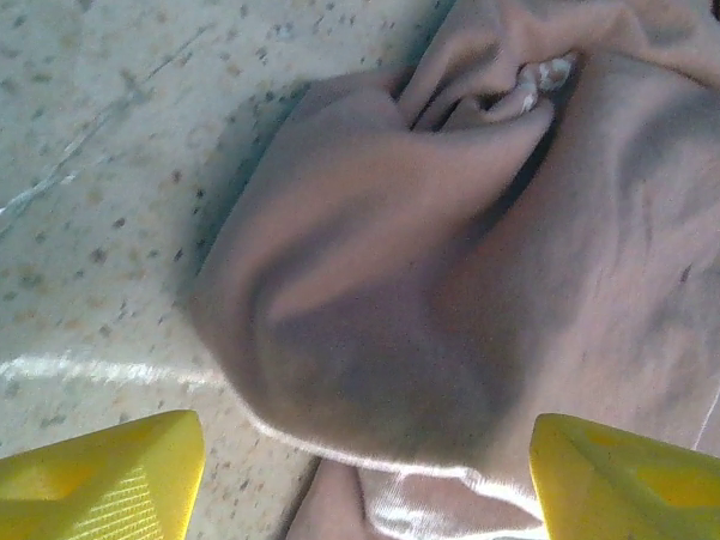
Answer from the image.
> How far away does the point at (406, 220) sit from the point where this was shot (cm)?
12.5 cm.
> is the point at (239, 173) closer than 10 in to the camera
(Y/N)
Y.
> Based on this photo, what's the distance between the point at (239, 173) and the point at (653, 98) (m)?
0.131 m.
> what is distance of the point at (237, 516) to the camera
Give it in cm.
16.3 cm.
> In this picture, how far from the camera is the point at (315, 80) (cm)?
12.5 cm.
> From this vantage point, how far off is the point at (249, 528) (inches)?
6.6 in.
